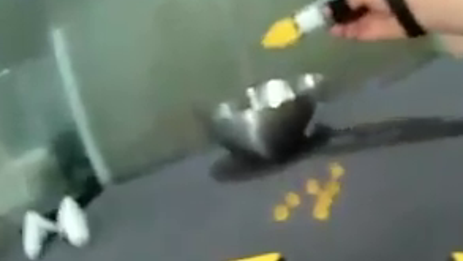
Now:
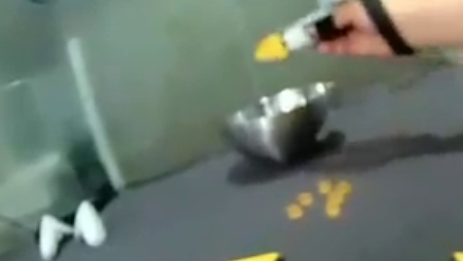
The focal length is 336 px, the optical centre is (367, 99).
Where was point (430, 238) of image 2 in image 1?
[422, 240]
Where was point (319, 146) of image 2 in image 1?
[308, 141]
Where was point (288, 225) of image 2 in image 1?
[275, 226]
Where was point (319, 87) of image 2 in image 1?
[308, 80]
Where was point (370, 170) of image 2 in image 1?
[361, 167]
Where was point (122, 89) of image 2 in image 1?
[108, 80]
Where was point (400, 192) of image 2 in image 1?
[393, 191]
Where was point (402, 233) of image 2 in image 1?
[396, 237]
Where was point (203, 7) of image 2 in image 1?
out of view
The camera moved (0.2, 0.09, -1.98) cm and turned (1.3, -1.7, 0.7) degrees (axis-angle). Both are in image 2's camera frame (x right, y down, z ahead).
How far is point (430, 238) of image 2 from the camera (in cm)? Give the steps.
Match in image 1: (422, 240)
Lens distortion: too large to triangulate
Depth by eye ≈ 23.1 cm
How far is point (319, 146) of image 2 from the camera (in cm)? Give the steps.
Match in image 1: (308, 141)
Lens distortion: small
With the camera's turn undone = (308, 141) rotated by (-1.3, 1.7, -0.7) degrees = (319, 149)
Parallax in y = 149 - 146 = 3 px, too small to triangulate
Depth by eye ≈ 54.3 cm
